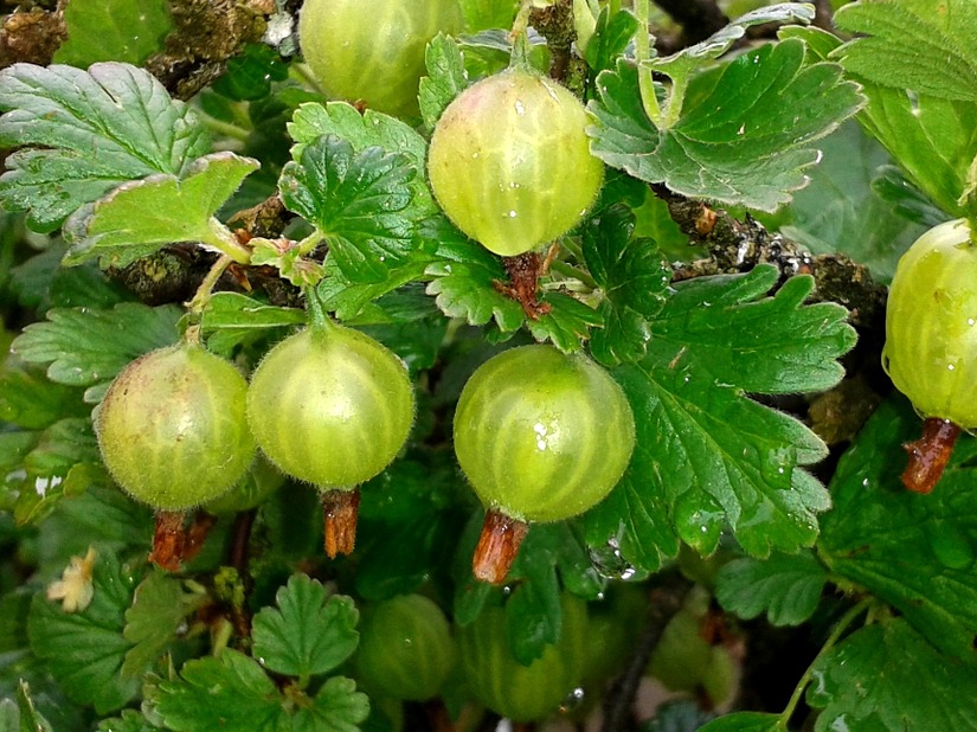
What's the biggest dimension of the cluster of gooseberries at 275,413? A rough figure will do. Answer in a sentence.
It measures roughly 32 millimetres.

Check the length of the lobed leaf at 722,422. A rough figure will do. Tell me briefly.
Roughly 34 millimetres.

